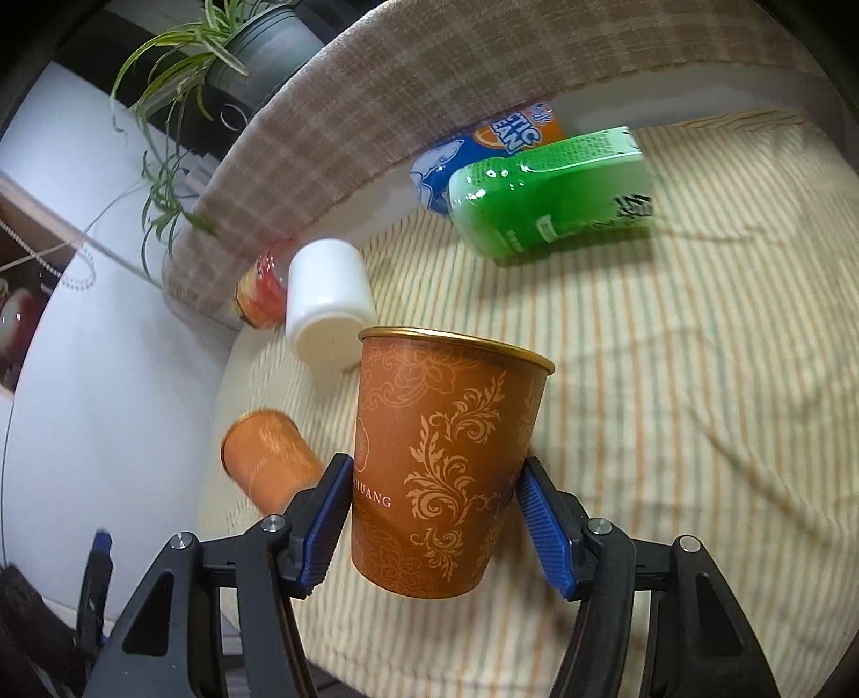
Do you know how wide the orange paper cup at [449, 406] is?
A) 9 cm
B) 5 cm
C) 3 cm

B

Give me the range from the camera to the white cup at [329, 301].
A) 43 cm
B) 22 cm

B

